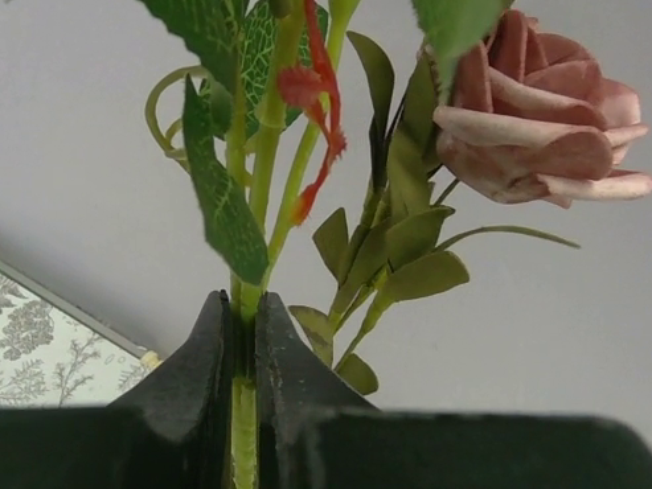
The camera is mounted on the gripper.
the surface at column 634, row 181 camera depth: 12.0 cm.
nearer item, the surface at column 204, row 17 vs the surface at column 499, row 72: The surface at column 204, row 17.
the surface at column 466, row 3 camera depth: 8.7 cm.
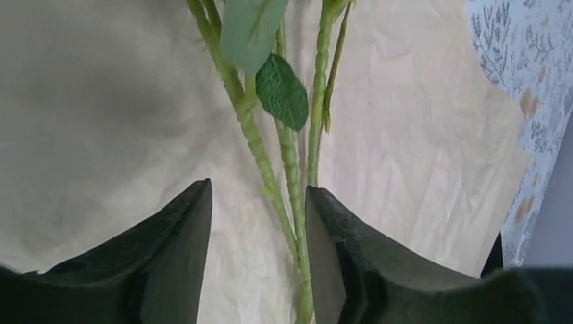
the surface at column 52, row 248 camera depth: 13.5 cm.
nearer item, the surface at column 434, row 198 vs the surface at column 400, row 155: The surface at column 400, row 155.
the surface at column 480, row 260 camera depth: 41.9 cm.
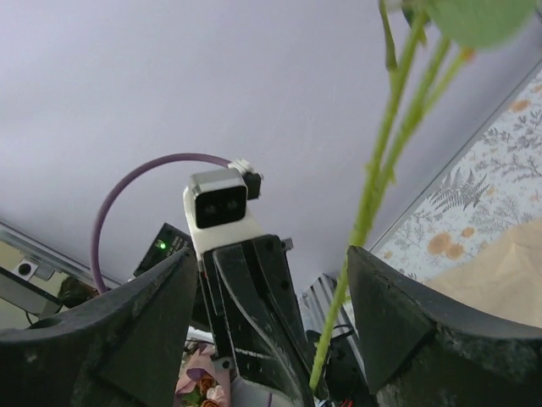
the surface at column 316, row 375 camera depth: 21.8 cm.
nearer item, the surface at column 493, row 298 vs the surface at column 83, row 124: The surface at column 493, row 298.
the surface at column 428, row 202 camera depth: 73.2 cm.
